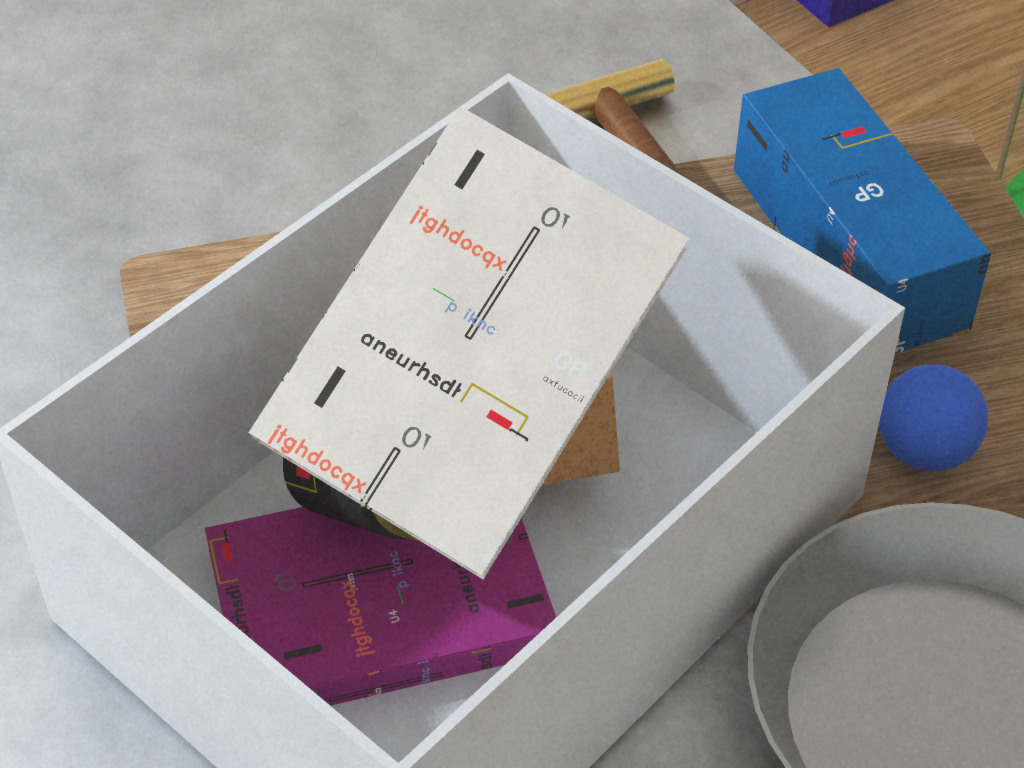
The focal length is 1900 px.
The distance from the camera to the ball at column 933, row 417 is 114.9 cm.
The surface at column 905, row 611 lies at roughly 112.5 cm from the camera.
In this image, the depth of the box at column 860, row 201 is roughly 125.4 cm.
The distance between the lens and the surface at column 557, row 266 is 103.1 cm.
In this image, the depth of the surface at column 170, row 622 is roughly 96.5 cm.
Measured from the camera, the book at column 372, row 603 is 109.8 cm away.
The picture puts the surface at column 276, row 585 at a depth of 110.6 cm.
